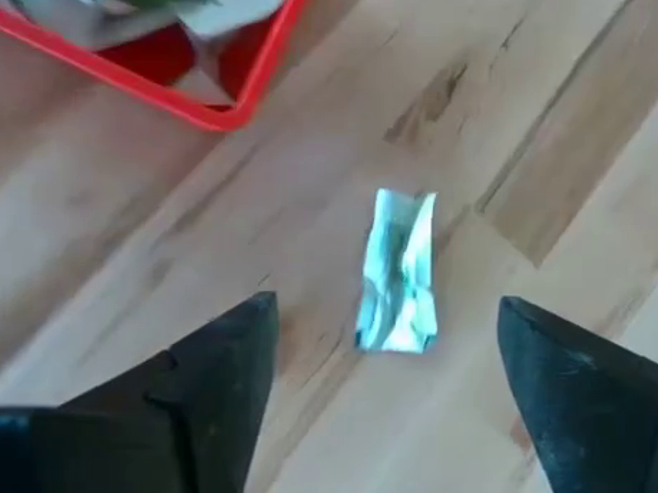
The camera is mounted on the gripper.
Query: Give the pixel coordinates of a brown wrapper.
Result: not in view
Query: Find a crumpled pale green-and-whitish wrapper and give the pixel.
Result: [399, 275]
